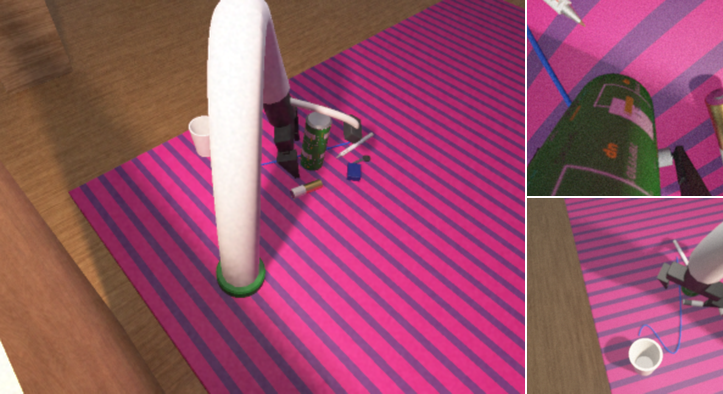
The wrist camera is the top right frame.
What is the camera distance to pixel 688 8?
3.87 inches

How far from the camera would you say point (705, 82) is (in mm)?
116

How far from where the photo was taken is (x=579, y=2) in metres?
0.102

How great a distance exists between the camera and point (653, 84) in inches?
4.76

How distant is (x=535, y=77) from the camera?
125mm

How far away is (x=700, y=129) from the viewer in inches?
5.18

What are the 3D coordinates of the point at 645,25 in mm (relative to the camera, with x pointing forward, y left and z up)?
(105, -12, 44)

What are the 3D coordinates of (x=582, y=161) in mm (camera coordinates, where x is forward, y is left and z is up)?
(46, 11, -17)

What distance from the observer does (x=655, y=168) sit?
0.061 meters

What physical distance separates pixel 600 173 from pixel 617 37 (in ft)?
0.286

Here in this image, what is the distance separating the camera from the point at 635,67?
11.7 cm

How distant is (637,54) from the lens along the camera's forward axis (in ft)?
0.372

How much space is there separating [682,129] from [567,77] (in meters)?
0.092

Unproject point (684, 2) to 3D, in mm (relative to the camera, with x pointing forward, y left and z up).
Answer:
(97, -35, 58)
